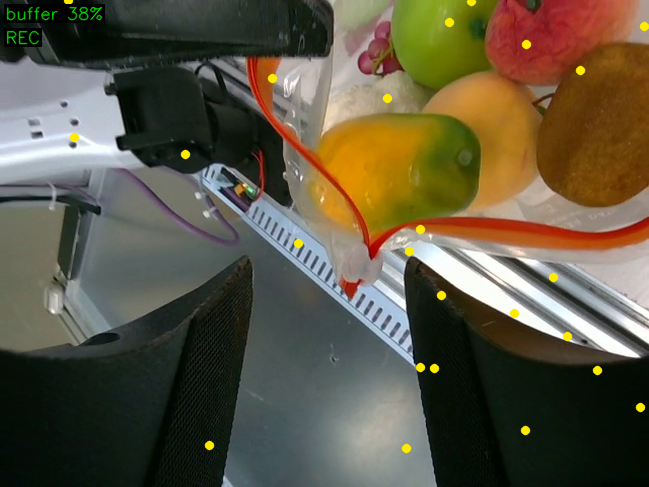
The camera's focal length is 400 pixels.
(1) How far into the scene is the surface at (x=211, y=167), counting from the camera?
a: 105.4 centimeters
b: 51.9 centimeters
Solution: b: 51.9 centimeters
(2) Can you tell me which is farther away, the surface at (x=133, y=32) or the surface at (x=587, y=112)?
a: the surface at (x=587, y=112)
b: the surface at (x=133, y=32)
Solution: a: the surface at (x=587, y=112)
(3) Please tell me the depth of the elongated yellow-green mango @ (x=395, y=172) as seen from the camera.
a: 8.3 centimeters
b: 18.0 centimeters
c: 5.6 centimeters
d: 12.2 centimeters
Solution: b: 18.0 centimeters
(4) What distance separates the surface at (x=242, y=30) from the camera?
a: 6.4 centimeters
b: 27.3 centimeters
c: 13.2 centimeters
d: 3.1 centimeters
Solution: c: 13.2 centimeters
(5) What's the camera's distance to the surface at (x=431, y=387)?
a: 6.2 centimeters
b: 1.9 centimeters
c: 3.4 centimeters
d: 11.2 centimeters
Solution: d: 11.2 centimeters
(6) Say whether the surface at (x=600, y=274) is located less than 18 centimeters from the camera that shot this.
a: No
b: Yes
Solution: a: No
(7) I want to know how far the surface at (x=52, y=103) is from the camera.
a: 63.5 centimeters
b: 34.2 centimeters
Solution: b: 34.2 centimeters
